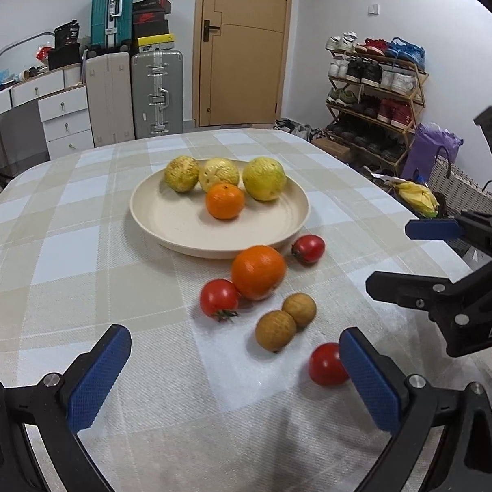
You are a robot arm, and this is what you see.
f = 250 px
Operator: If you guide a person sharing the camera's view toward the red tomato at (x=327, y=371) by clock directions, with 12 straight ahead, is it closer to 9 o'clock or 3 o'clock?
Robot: 3 o'clock
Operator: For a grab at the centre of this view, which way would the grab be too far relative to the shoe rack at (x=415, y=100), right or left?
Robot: left
